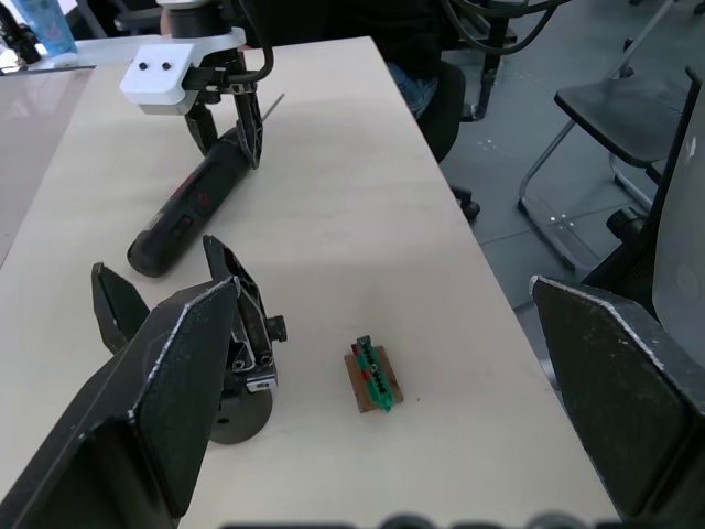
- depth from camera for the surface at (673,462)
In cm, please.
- 6.1 centimetres.
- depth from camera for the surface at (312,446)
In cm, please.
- 25.1 centimetres.
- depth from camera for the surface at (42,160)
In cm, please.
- 46.9 centimetres.
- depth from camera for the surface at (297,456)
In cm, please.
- 24.8 centimetres.
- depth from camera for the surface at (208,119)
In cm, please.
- 38.3 centimetres.
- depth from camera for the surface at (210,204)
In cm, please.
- 36.2 centimetres.
